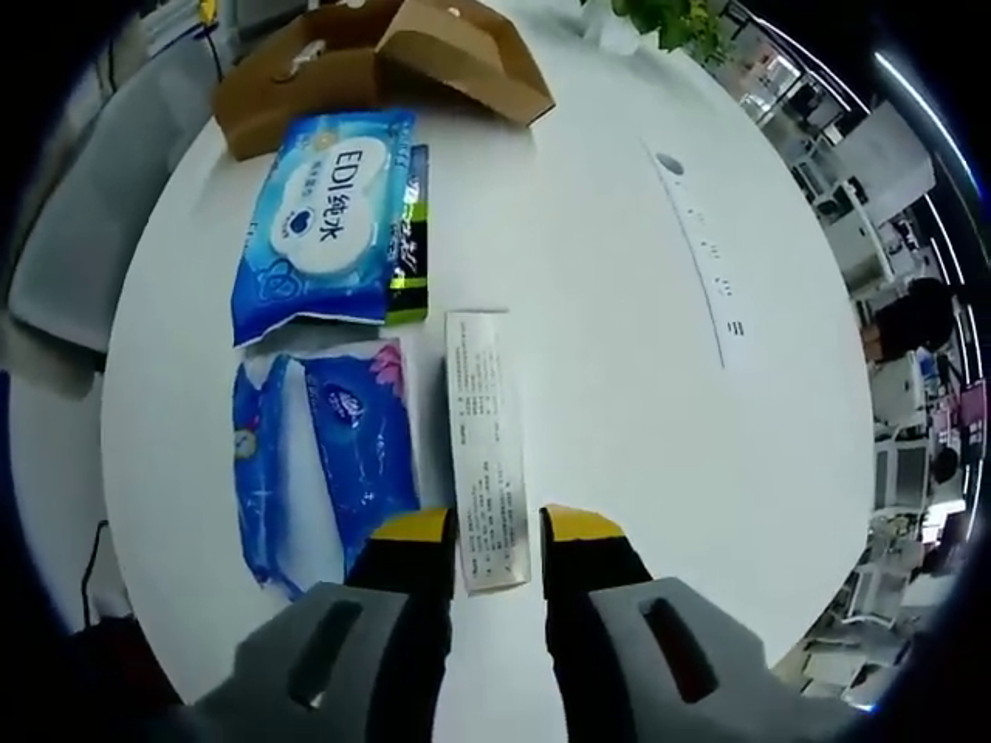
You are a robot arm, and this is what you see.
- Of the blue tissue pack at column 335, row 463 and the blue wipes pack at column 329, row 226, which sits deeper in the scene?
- I'd go with the blue wipes pack.
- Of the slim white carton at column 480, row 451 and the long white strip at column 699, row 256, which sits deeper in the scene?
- I'd go with the long white strip.
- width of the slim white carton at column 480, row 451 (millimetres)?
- 28 mm or so.
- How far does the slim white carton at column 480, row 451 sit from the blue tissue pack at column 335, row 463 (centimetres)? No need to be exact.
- Approximately 6 cm.
